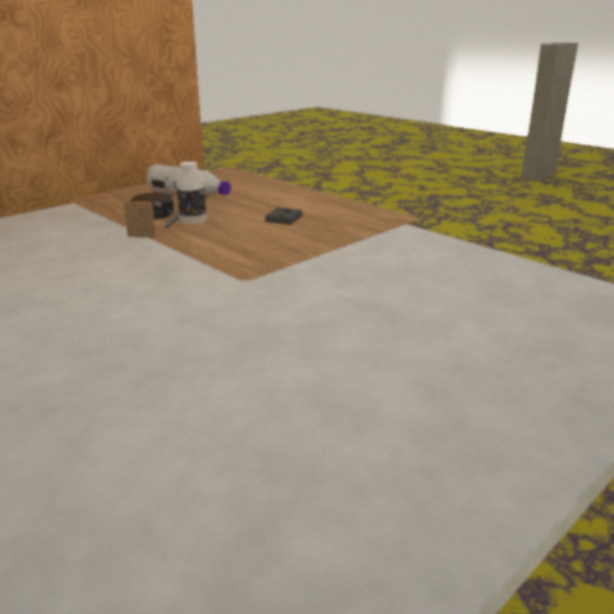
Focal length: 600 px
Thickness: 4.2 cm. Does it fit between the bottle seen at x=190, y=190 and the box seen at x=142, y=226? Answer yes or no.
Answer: Yes.
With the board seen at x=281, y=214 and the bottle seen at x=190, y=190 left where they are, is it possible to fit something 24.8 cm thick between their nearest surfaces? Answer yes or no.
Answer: No.
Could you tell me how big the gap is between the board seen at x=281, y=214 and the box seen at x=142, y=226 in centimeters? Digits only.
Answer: 21.2
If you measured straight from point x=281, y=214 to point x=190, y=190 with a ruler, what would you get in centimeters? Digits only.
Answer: 18.0
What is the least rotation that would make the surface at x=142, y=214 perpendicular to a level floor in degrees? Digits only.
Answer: 1
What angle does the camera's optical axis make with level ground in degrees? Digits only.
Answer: 26
